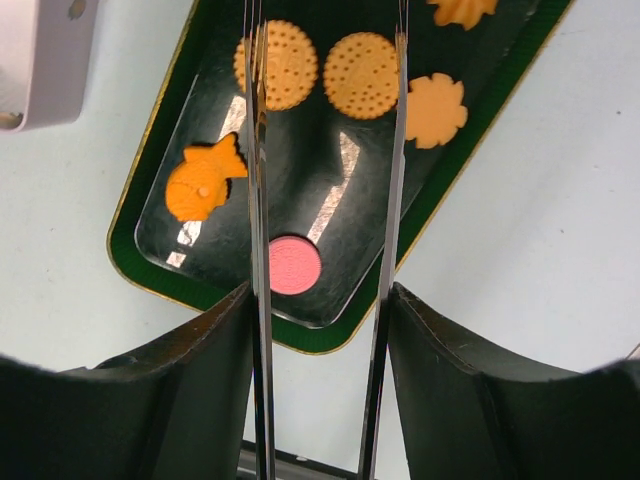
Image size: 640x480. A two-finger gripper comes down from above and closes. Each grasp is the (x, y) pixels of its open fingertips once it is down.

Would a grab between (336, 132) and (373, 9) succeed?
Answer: Yes

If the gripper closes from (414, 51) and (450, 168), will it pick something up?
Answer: No

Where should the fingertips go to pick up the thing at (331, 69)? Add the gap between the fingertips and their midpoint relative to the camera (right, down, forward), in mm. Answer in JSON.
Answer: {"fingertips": [[345, 143], [440, 44]], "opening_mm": 80, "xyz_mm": [41, -91, 241]}

